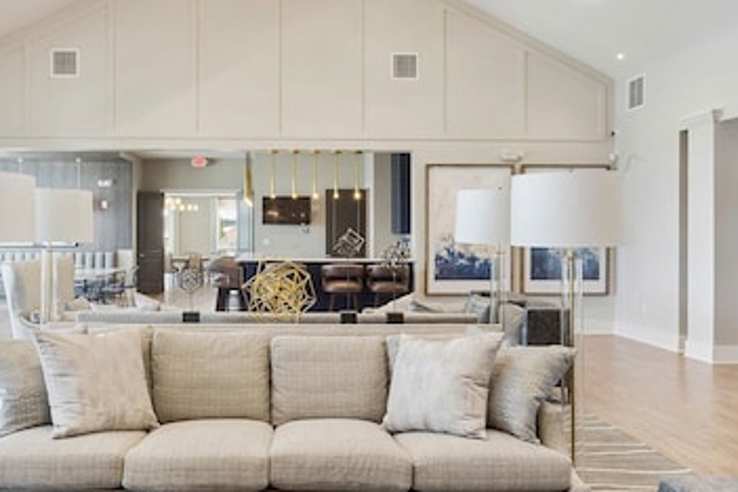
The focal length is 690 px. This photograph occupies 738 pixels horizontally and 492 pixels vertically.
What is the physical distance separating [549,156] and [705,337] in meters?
3.07

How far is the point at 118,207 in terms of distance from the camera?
13654 millimetres

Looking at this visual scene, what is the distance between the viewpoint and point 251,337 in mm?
3304

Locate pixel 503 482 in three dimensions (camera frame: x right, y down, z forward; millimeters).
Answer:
(509, 915, 2751)

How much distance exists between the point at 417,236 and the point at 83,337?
264 inches

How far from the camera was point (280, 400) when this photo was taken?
3206 mm

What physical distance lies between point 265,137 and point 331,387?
20.1 feet

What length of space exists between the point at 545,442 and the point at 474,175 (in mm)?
6573

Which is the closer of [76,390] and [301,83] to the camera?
[76,390]

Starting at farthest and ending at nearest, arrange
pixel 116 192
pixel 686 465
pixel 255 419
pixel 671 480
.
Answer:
pixel 116 192
pixel 686 465
pixel 255 419
pixel 671 480

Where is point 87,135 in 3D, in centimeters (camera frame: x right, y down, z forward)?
(-364, -143, 860)

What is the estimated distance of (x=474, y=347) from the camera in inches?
121

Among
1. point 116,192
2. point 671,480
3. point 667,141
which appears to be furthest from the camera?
point 116,192

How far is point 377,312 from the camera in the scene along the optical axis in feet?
15.2

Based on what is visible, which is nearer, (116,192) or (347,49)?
(347,49)

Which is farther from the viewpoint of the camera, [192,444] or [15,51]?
[15,51]

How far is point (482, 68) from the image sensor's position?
367 inches

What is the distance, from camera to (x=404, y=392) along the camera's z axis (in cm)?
310

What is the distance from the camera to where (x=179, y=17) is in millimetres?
8745

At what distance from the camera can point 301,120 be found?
353 inches

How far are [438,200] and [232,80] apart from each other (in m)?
3.12

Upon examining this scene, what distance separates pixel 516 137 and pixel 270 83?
332 cm

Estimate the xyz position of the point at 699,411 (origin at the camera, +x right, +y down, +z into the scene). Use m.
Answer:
(2.42, 1.23, 5.46)
